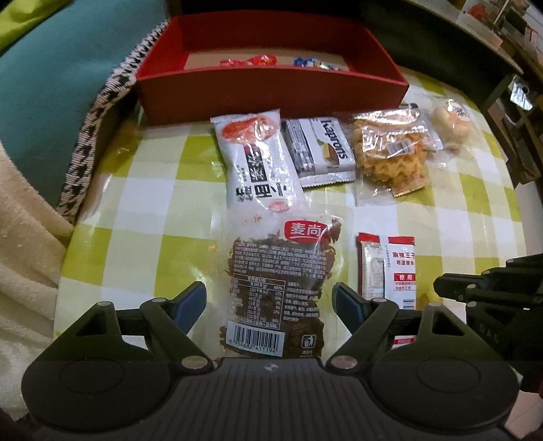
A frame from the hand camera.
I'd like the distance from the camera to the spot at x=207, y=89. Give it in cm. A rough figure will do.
Looks like 22 centimetres.
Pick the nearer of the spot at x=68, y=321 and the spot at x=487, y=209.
The closer one is the spot at x=68, y=321.
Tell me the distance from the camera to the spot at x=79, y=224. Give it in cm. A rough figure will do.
I'd say 21 centimetres.
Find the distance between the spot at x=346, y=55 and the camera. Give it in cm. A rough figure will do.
Maybe 33 centimetres.
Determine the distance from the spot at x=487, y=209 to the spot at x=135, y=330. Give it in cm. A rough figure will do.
The distance is about 39 centimetres.
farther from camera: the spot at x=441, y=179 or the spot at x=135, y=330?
That's the spot at x=441, y=179.
